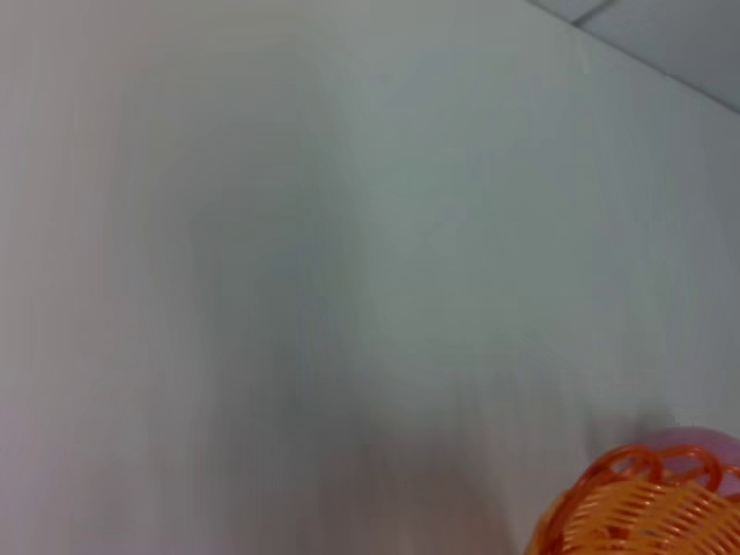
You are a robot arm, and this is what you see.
Along the viewing direction, how far away is point column 382, row 141? [cm] Number only.
Answer:
31.8
how far away is point column 265, row 245 from the camera in this shot
[cm] Number only.
Answer:
25.8
Give me the range from the camera to point column 650, row 51. [cm] Number only.
Answer:
53.0
Compute the depth of point column 230, row 178 in camera coordinates. [cm] Number only.
Answer:
25.8
Next: point column 281, row 154 or point column 604, row 205, which is closer to the camera?
Answer:
point column 281, row 154
What distance separates point column 674, row 412 from the camera? [cm] Number only.
Answer:
40.6
